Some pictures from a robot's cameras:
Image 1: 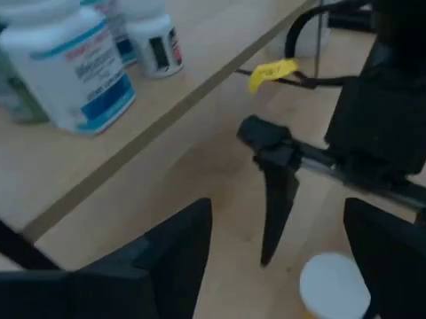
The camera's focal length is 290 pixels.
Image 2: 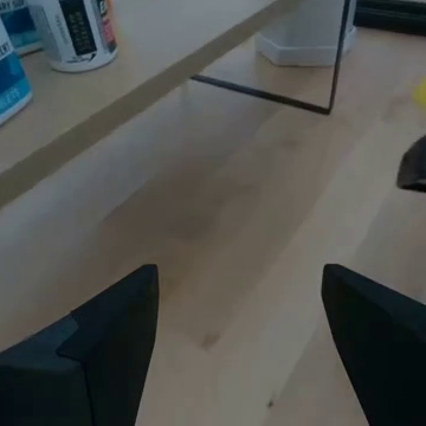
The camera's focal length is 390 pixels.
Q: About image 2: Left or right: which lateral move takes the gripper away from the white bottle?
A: right
